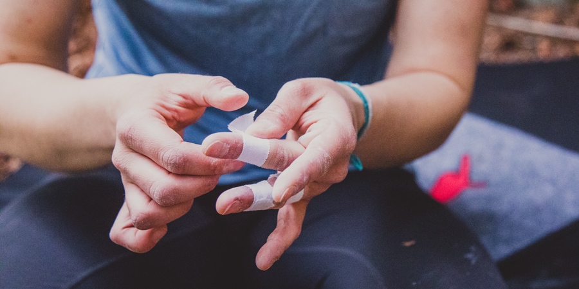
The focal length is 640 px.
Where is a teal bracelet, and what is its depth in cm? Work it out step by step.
Position in the image: (367, 121)
Opposite edges: (358, 171), (359, 85)
Apparent size = sqrt((359 - 358)^2 + (171 - 85)^2) = 86 px
Real size: about 6.3 cm
Distance = focal length * real size / apparent size = 640 * 6.3 / 86 = 46.9 cm
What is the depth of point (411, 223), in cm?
51.7
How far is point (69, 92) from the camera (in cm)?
46.9
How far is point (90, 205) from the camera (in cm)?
50.1
